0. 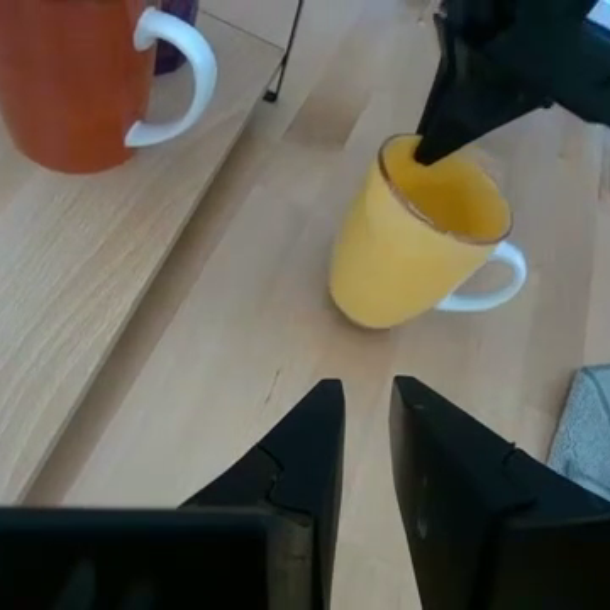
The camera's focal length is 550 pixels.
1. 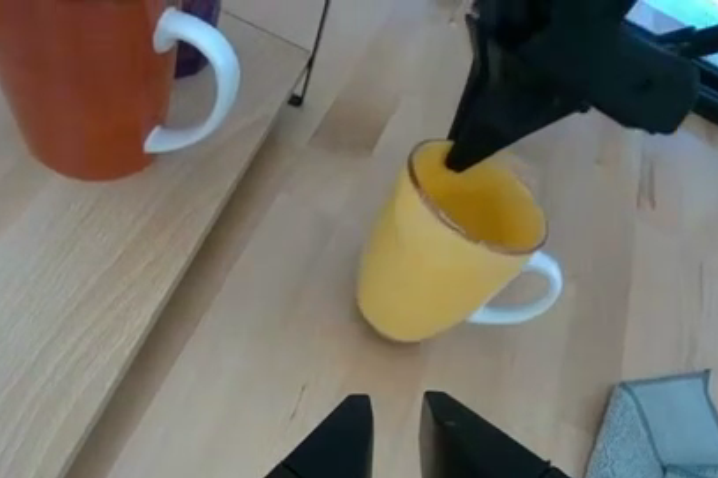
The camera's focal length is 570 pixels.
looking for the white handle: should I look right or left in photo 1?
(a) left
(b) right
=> (a) left
